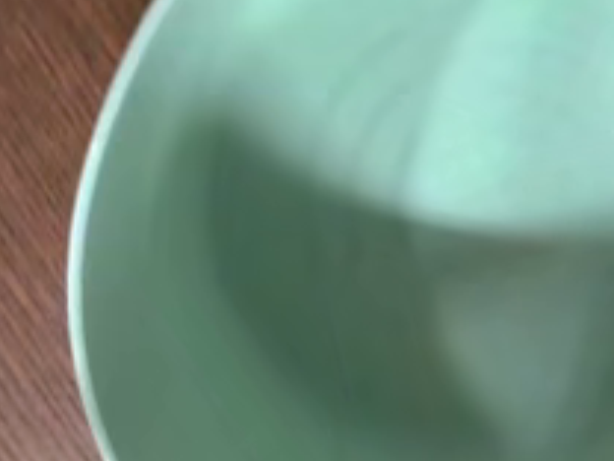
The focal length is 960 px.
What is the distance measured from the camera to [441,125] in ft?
0.486

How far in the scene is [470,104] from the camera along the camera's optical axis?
0.148 m

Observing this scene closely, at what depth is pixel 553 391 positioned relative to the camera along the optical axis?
0.544ft

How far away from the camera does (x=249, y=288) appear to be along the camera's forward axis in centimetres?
15.0

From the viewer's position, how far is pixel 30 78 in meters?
0.139

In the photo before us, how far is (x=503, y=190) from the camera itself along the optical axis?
0.153m

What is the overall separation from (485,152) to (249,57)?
1.52 inches

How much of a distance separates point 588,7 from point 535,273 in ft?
0.135

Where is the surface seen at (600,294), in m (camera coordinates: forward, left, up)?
(0.162, -0.046, -0.010)

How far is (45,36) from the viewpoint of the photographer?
13.8 centimetres

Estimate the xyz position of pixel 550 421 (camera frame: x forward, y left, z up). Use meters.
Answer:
(0.167, -0.039, -0.032)

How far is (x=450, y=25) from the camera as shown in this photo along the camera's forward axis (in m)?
0.143

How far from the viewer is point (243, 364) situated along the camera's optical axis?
0.492 feet

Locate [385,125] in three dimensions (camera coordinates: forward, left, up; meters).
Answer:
(0.147, -0.011, 0.016)

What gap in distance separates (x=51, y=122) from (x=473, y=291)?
7.1 centimetres
